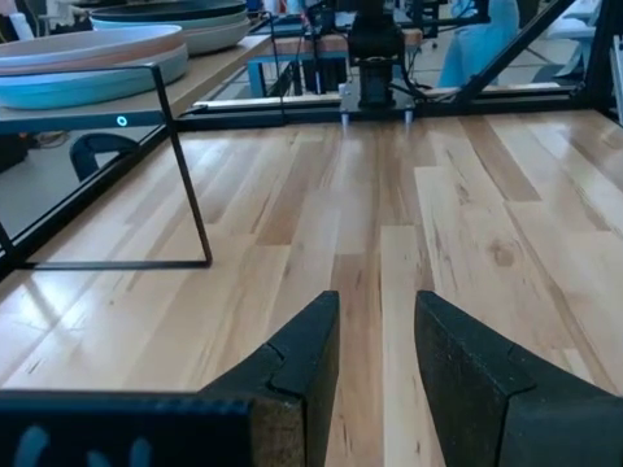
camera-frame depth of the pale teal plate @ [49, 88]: Somewhere near 34.1 cm.
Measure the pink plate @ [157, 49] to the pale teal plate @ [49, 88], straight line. About 9.4 cm, straight-line.
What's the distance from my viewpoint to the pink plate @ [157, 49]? Roughly 38.4 cm from the viewpoint.
